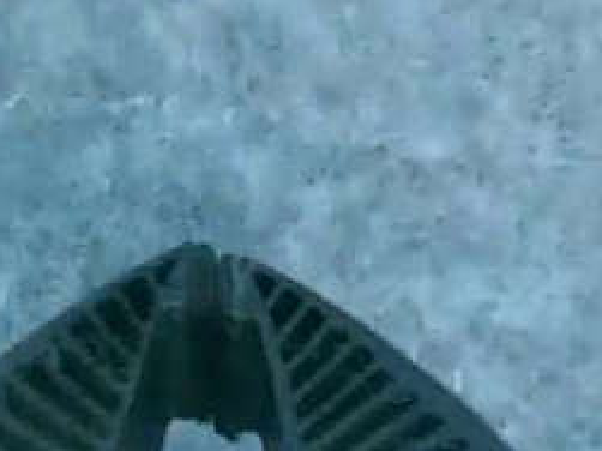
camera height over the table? The camera is at 142 millimetres.
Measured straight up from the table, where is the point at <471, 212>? Its height is 0 millimetres.
